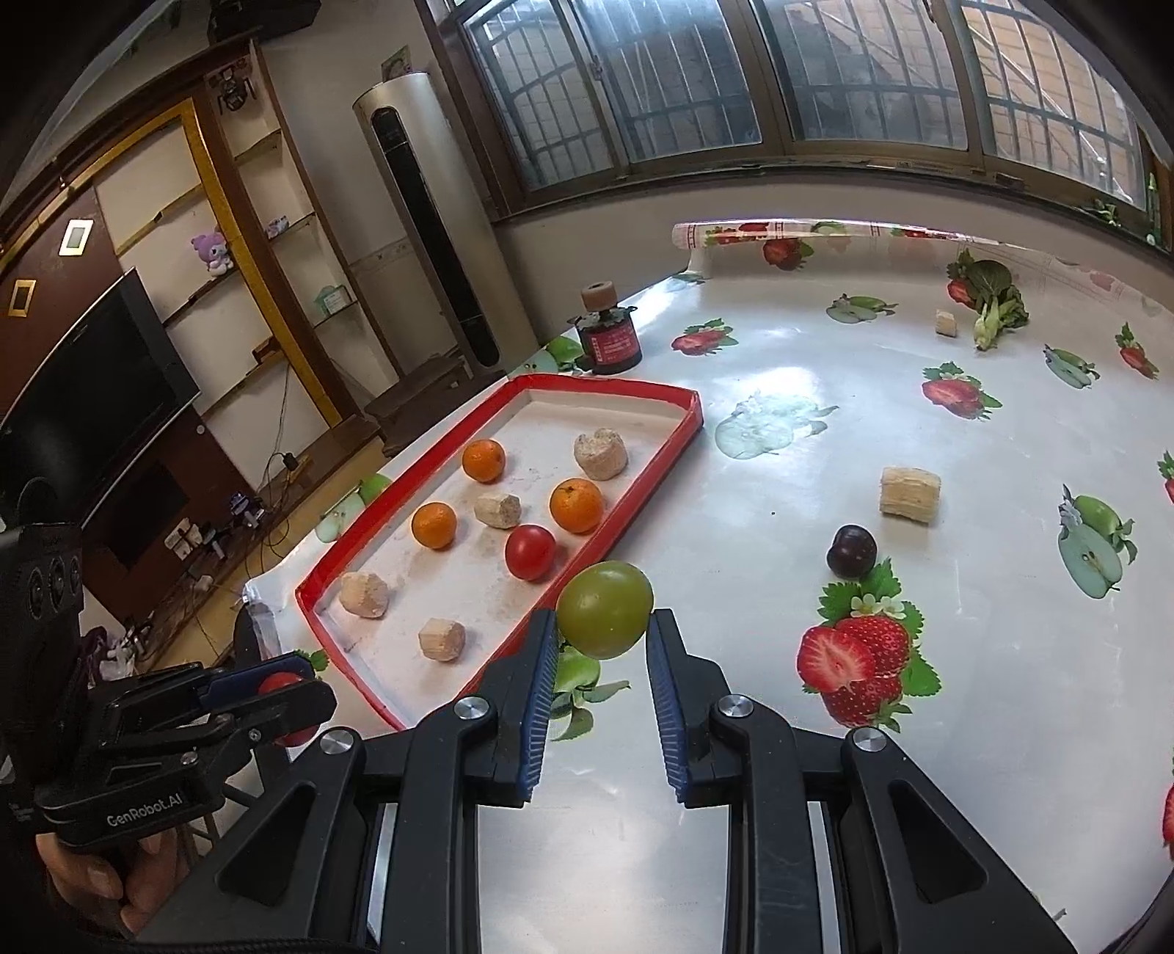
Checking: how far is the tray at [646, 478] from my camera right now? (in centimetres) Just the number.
27.7
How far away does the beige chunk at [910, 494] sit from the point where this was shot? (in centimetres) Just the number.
20.9
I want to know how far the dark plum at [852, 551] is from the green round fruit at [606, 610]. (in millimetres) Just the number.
152
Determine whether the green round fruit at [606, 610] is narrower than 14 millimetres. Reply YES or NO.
NO
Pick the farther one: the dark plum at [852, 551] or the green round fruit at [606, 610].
dark plum
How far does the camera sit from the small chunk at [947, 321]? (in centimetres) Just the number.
32.9
